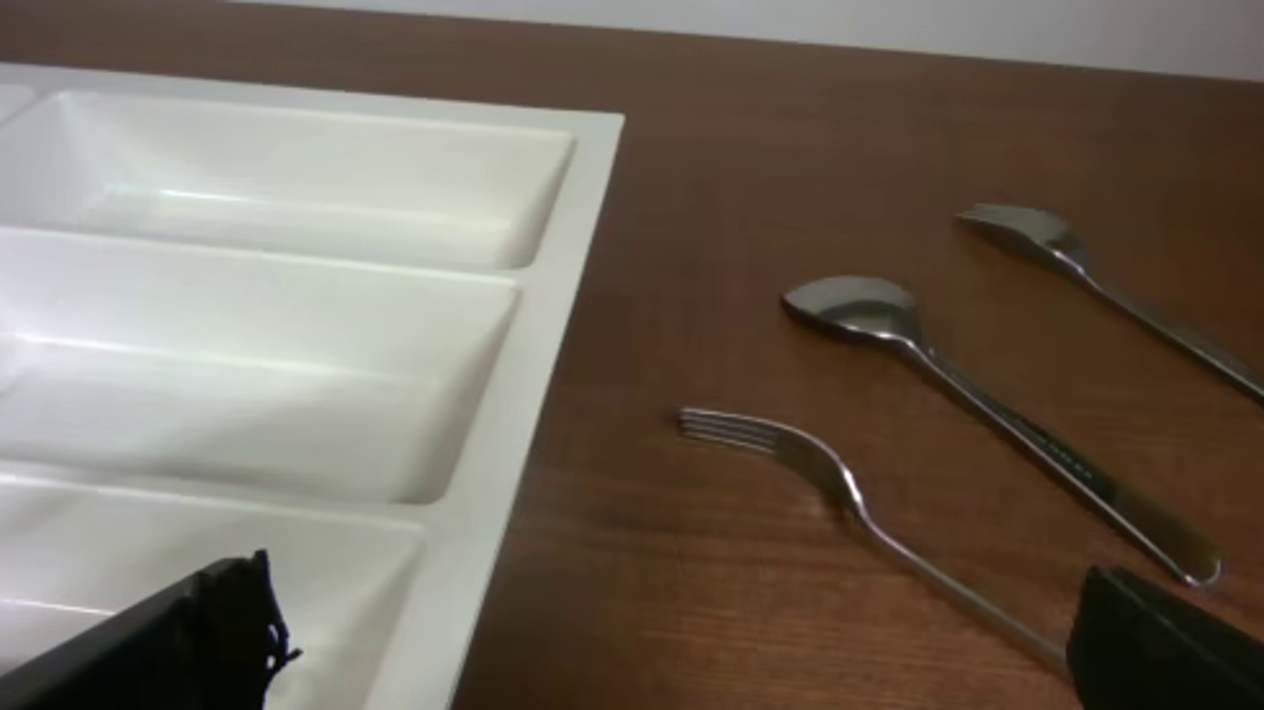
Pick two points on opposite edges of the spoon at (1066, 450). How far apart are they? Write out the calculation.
True size ≈ 17.8 cm
Edge pixels: (816, 281), (1216, 552)
Size in the image = sqrt((1216 - 816)^2 + (552 - 281)^2) = 483 px
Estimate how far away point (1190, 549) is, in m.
0.278
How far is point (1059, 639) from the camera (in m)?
0.253
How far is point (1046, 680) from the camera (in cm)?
24.3
